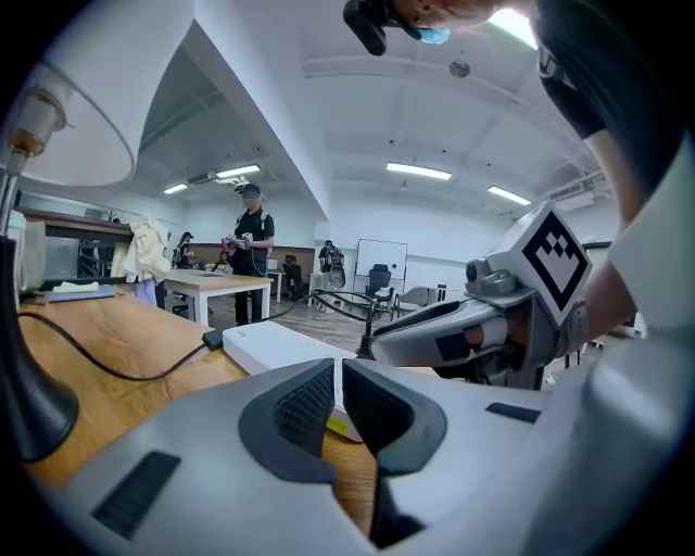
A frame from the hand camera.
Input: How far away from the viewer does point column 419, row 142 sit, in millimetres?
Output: Around 2406 mm.
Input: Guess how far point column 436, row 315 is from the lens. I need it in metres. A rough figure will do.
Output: Around 0.15 m.
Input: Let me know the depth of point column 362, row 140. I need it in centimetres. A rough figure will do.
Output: Around 255 cm.
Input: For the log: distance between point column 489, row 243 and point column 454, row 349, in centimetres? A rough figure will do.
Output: Around 537 cm.
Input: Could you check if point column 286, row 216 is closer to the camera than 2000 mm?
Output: No.
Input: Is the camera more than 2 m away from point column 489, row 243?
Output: Yes.
